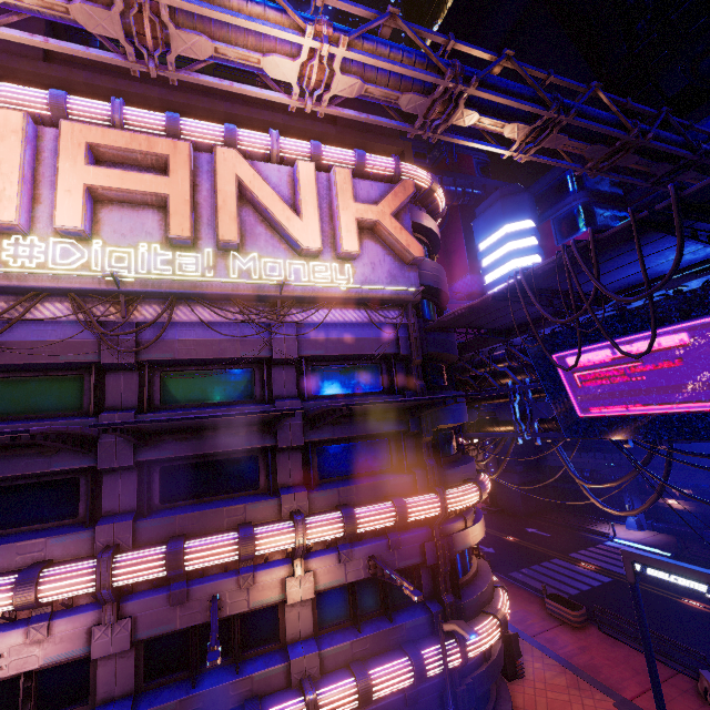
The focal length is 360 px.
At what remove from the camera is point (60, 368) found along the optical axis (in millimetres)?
10547

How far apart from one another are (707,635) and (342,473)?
70.7 ft

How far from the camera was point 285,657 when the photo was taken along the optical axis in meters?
10.8

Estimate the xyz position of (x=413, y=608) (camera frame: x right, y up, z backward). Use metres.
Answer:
(2.09, -9.10, -12.74)

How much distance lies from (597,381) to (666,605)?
1891 cm

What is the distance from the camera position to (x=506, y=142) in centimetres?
7419

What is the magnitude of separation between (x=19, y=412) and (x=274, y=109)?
16.1m

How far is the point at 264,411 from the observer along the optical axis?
7.84 metres

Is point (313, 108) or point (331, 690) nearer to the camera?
point (331, 690)

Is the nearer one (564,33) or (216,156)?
(216,156)

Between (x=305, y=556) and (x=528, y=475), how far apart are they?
37.8 metres

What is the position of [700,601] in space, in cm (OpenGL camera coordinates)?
(2044, -1460, -2100)

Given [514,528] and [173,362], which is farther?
[514,528]

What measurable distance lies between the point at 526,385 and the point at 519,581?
702 inches

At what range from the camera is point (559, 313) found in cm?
1312

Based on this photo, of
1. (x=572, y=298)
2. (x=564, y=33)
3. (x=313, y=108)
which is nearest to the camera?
(x=572, y=298)

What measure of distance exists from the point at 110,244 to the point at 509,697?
2213 cm

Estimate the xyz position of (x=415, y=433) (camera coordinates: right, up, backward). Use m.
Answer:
(2.38, -3.08, -13.99)

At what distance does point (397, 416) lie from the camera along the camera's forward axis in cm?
1346

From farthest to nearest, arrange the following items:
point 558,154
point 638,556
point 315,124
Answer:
point 558,154 → point 315,124 → point 638,556

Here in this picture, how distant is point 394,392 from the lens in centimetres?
1430

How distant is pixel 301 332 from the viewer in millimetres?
12961

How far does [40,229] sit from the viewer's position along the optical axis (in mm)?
9805
